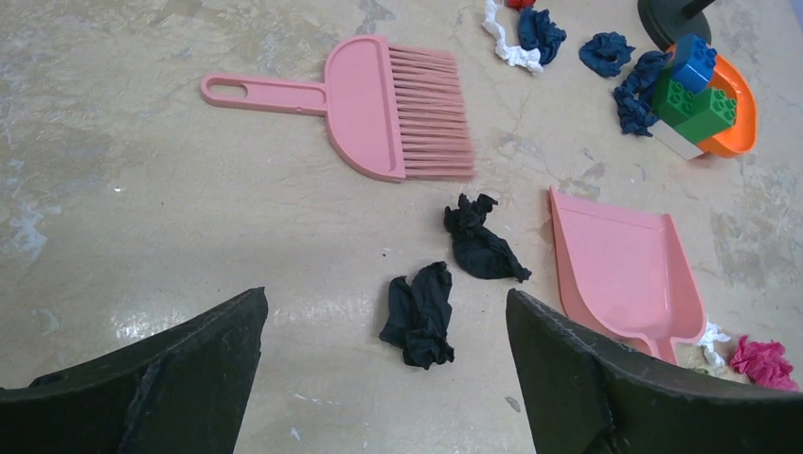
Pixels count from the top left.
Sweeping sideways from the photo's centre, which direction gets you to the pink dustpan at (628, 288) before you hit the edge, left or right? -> right
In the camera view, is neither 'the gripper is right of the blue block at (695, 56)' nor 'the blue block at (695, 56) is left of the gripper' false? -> no
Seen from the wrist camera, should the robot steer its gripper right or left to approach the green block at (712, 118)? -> right
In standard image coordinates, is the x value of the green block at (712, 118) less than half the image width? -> no
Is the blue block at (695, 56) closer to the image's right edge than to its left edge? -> yes
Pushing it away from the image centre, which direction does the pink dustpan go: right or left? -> right
